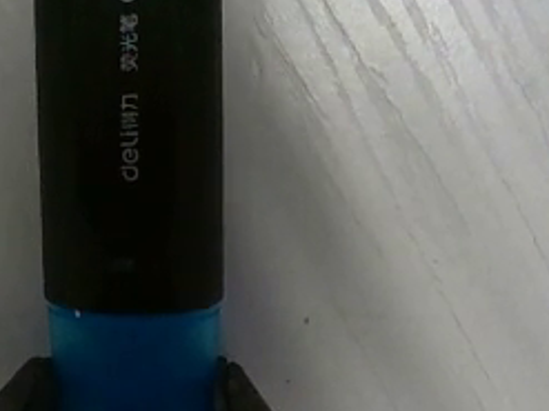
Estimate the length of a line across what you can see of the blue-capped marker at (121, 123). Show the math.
Physical size ≈ 2.5 cm
Edges: (40, 125), (220, 122)
Apparent size = sqrt((220 - 40)^2 + (125 - 122)^2) = 180 px
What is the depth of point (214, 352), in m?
0.134
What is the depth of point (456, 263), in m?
0.142
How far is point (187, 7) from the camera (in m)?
0.115
